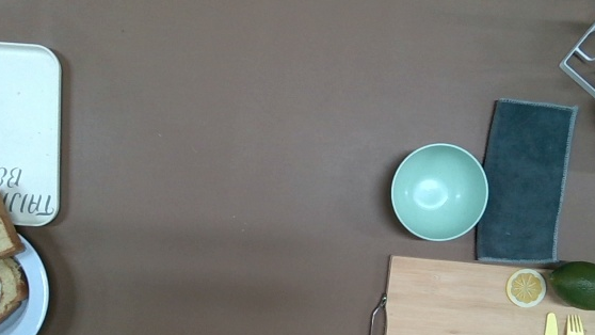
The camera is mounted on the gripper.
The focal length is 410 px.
Query: is the green bowl at (438, 190) too wide for a gripper opening of 200 mm?
Result: no
Query: Going from the cutting board at (453, 322) to the green bowl at (438, 190), what are the camera-frame left/right, up/down and forward/back distances? (in millimeters) A rough figure will do. Count left and up and forward as positive.
Result: (28, 198, -16)
